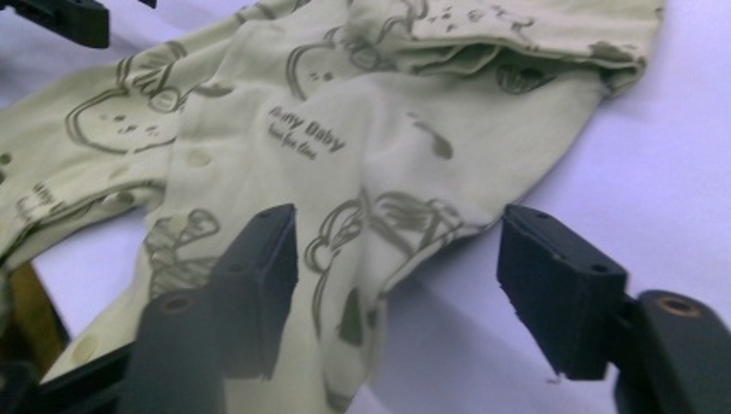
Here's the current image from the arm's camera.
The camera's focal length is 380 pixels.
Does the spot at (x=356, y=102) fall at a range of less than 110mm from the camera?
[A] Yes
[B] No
B
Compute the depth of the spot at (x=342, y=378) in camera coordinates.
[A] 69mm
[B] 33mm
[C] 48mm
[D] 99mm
D
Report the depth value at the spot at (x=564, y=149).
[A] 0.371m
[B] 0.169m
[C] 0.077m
B
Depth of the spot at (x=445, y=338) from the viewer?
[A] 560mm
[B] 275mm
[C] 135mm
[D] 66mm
C
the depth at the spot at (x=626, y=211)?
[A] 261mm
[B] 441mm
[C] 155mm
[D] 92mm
C
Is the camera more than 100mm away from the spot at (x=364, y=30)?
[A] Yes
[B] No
A
